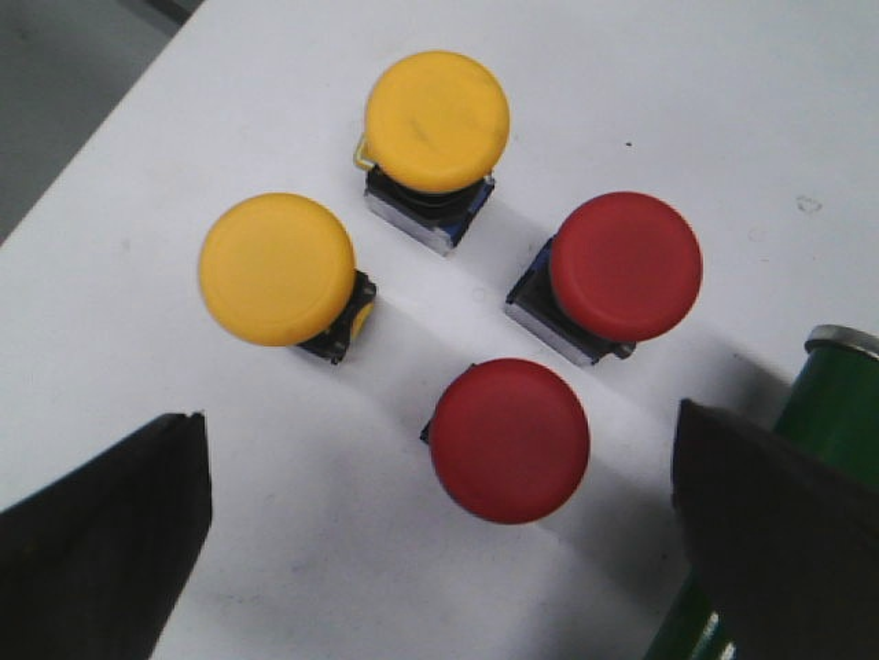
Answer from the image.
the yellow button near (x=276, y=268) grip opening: 4 cm
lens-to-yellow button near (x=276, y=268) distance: 16 cm
